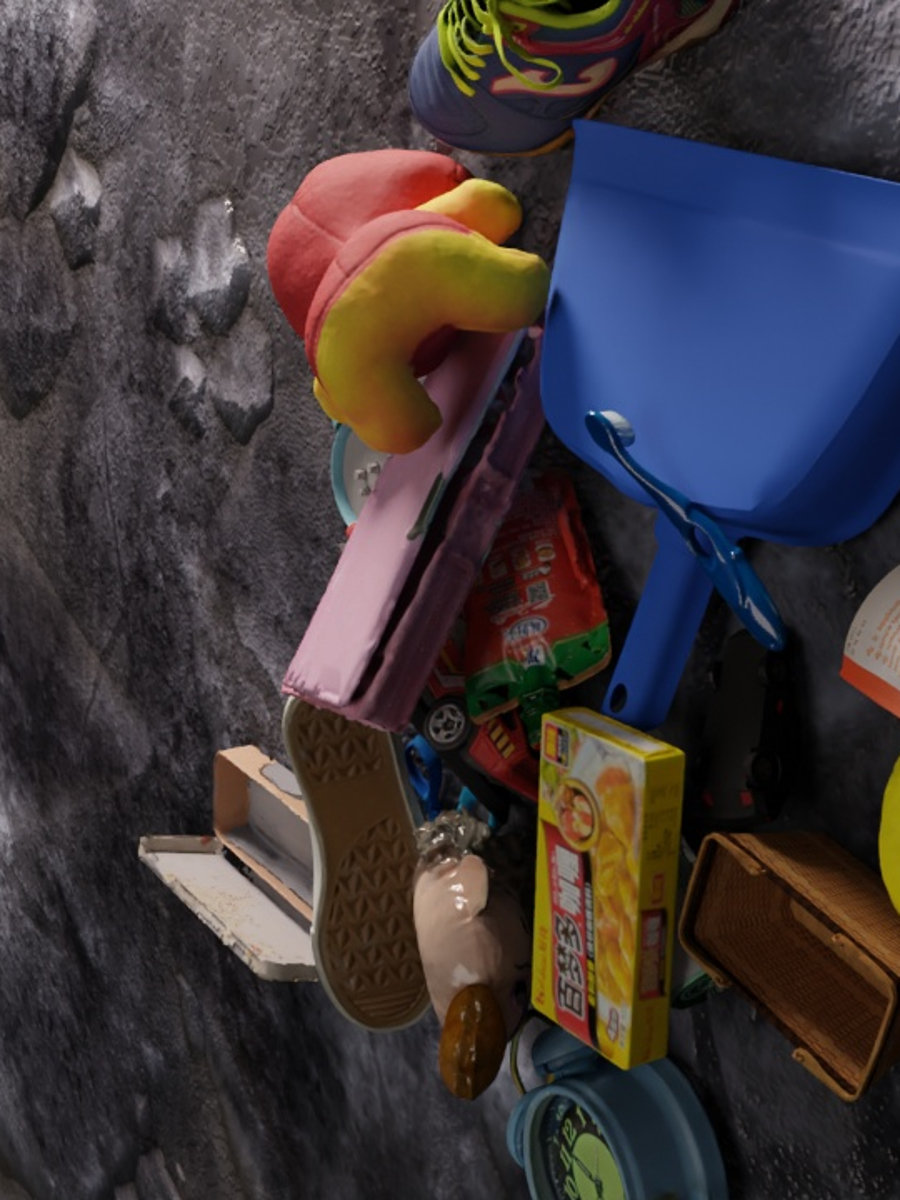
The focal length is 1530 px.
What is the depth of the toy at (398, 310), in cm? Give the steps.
Edges: (510, 192), (318, 403)
Physical span: about 14.7 cm
Span in the image = sqrt((510 - 318)^2 + (403 - 192)^2) = 285 px
Depth = focal length * physical span / span in the image = 1530 * 14.7 / 285 = 78.9 cm
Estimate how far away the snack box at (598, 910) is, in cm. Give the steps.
Edges: (618, 722), (600, 1056)
Physical span: about 15.5 cm
Span in the image = sqrt((618 - 600)^2 + (1056 - 722)^2) = 334 px
Depth = focal length * physical span / span in the image = 1530 * 15.5 / 334 = 71.0 cm
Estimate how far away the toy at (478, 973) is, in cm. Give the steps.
Edges: (443, 813), (491, 1084)
Physical span: about 14.7 cm
Span in the image = sqrt((491 - 443)^2 + (1084 - 813)^2) = 275 px
Depth = focal length * physical span / span in the image = 1530 * 14.7 / 275 = 81.8 cm
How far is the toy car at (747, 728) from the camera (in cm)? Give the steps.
Edges: (748, 630), (734, 828)
Physical span: about 8.9 cm
Span in the image = sqrt((748 - 734)^2 + (828 - 630)^2) = 198 px
Depth = focal length * physical span / span in the image = 1530 * 8.9 / 198 = 68.8 cm
